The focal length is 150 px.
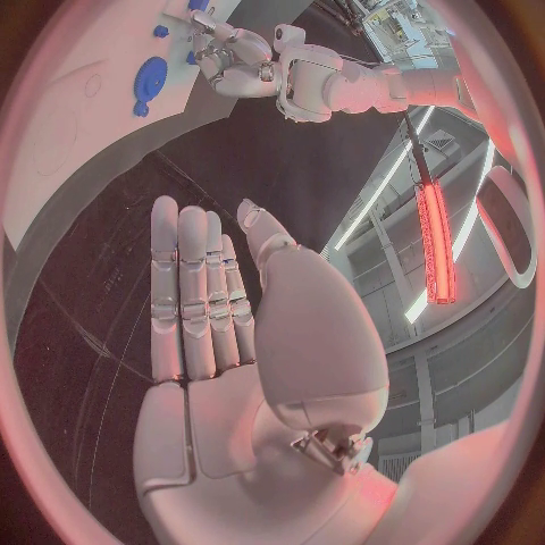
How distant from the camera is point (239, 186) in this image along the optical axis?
1012mm

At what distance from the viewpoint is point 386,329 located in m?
2.029

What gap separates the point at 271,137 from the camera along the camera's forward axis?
87.8 centimetres

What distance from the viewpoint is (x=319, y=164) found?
1029mm

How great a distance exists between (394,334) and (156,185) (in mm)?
3179

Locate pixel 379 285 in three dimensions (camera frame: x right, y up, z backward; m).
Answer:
(2.057, -0.203, -2.371)

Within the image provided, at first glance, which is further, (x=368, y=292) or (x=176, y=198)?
(x=368, y=292)

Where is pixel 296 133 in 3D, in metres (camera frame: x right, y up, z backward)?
(0.202, 0.768, -0.887)

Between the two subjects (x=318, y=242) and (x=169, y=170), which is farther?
(x=318, y=242)

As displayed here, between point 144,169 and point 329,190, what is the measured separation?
1.345 m

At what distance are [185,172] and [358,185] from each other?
1.405m

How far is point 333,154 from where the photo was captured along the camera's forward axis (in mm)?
1003

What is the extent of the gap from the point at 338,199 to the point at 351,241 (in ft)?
7.692

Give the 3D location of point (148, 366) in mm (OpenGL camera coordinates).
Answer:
(-521, -330, -497)

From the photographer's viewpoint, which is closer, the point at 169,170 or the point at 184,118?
the point at 184,118

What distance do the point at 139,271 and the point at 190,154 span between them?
0.651 m

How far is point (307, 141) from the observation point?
92.7cm

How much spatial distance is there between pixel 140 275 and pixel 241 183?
78.7 centimetres

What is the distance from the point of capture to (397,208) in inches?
91.33

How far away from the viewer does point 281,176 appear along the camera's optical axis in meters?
1.037

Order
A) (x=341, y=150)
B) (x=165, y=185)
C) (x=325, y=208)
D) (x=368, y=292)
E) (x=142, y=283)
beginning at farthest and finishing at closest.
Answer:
1. (x=368, y=292)
2. (x=325, y=208)
3. (x=341, y=150)
4. (x=165, y=185)
5. (x=142, y=283)

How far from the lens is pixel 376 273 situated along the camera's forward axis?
97.50 inches

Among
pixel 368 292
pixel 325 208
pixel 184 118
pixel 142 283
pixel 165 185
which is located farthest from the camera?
pixel 368 292
